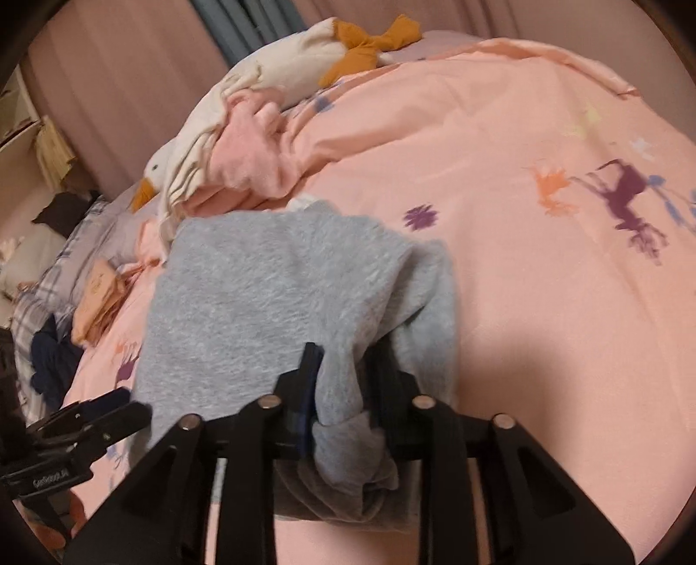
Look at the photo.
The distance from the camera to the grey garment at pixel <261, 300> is 15.5 centimeters.
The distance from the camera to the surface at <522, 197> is 16.5 centimeters.
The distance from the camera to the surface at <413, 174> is 23.8 centimeters.
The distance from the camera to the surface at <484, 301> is 13.4 centimeters.
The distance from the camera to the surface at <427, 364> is 11.2 centimeters.
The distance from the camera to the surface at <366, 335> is 10.8 centimeters.
